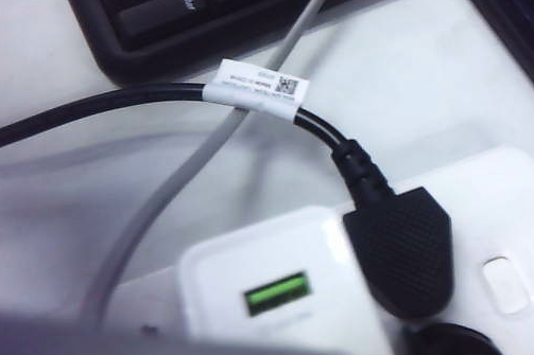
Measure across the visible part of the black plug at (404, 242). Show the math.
True span ≈ 4.8 cm
Edges: (375, 165), (432, 313)
Span in pixels = √((432 − 375)² + (313 − 165)²) = 159 px
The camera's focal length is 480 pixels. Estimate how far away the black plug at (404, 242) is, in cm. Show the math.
Distance = focal length × true span ÷ span in pixels = 480 × 4.8 ÷ 159 = 14.5 cm
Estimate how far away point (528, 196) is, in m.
0.16
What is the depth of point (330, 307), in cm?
8.8
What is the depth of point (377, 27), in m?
0.23
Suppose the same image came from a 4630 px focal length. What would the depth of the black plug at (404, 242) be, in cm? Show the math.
Distance = focal length × true span ÷ span in pixels = 4630 × 4.8 ÷ 159 = 139.8 cm
